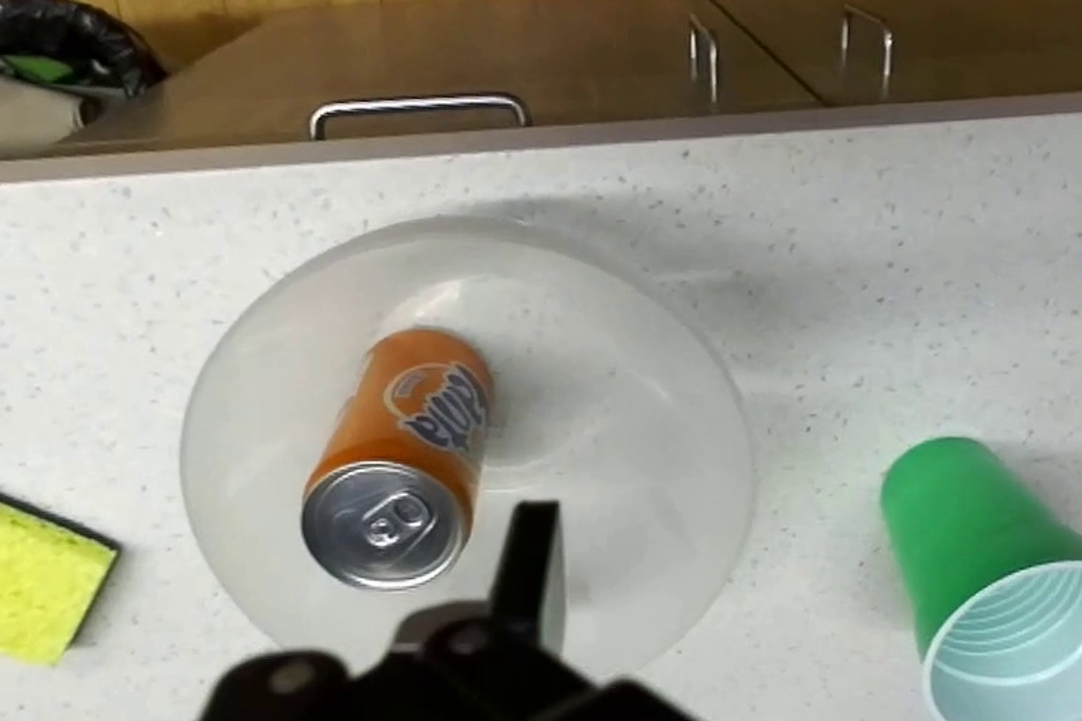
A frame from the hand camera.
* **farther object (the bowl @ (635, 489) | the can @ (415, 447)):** the bowl
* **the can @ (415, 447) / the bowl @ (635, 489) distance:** 14.5 cm
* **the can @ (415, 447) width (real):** 5.2 cm
